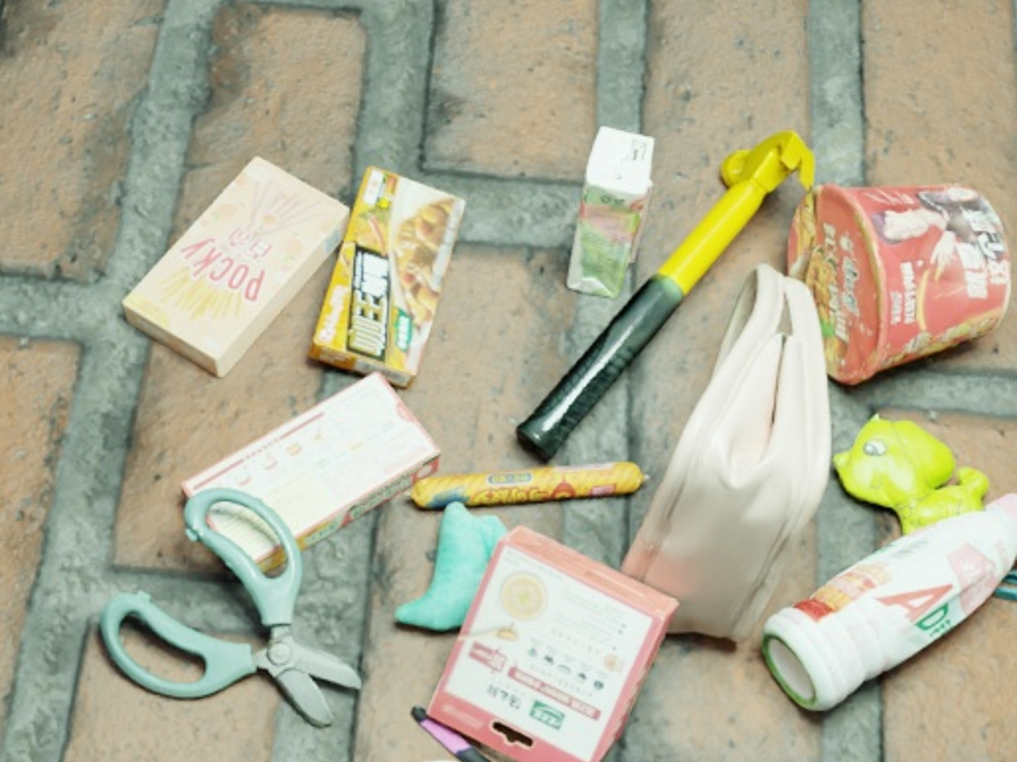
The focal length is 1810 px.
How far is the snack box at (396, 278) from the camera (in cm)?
127.1
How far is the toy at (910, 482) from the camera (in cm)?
122.2
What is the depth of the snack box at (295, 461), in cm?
120.2
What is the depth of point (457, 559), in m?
1.16
